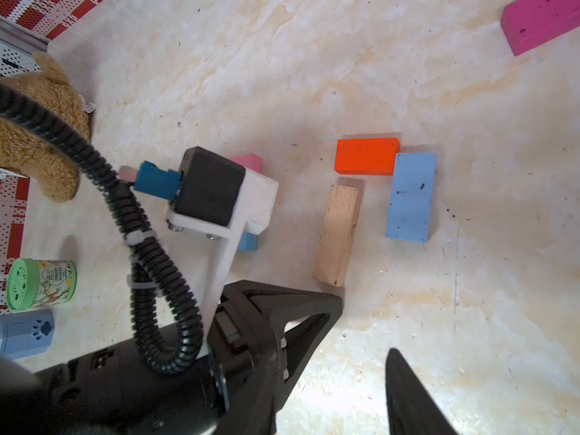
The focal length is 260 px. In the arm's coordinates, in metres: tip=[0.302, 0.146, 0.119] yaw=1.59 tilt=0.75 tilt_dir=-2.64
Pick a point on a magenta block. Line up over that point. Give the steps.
Magenta block: pixel (551, 24)
Spot straight below the gripper: (386, 322)
Offset right in the image ≈ 0.115 m
Offset up in the image ≈ 0.180 m
Image right, in the arm's axes = (cos(yaw), sin(yaw)) = (cos(1.59), sin(1.59)) = (-0.019, 1.000)
Image up, in the arm's axes = (-sin(yaw), cos(yaw)) = (-1.000, -0.019)
Move = offset right × image right + offset up × image up = 0.115 × (-0.019, 1.000) + 0.180 × (-1.000, -0.019) = (-0.182, 0.112) m
New position = tip + move = (0.302, 0.146) + (-0.182, 0.112) = (0.120, 0.258) m
Distance to move = √((-0.182)² + 0.112²) = 0.214 m
Lined up to begin with (within 0.02 m)? 0.214 ≥ 0.02, so no
